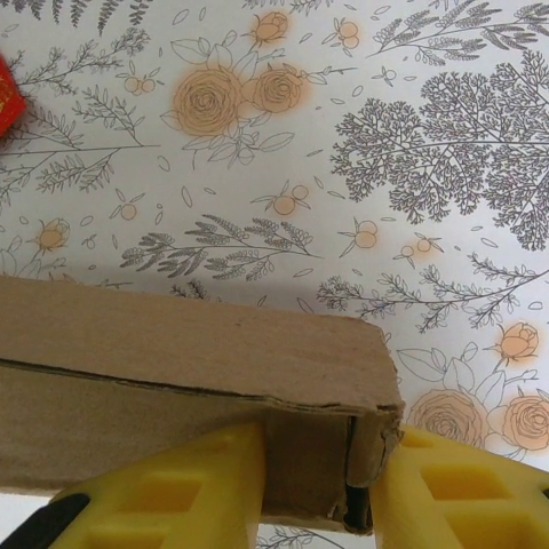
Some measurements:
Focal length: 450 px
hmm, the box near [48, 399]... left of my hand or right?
Left

